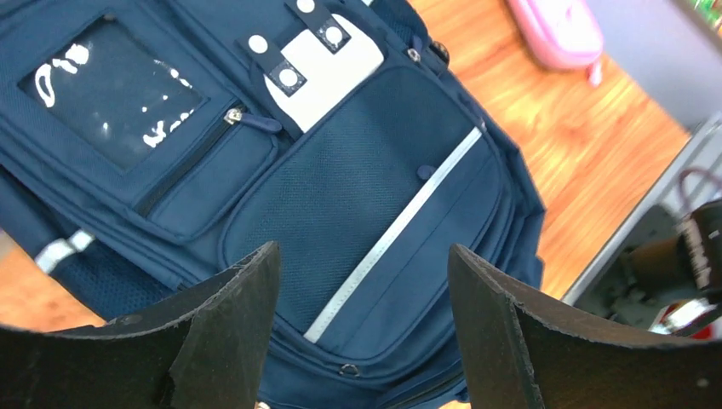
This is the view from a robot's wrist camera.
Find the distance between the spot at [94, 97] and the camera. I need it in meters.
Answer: 0.25 meters.
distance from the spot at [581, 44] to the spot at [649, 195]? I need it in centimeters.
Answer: Roughly 21 centimeters.
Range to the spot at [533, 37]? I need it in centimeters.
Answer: Around 47 centimeters.
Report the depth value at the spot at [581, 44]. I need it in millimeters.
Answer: 461 millimeters from the camera.
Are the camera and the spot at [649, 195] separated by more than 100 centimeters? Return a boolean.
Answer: False
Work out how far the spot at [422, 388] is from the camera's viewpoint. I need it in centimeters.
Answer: I'd estimate 26 centimeters.
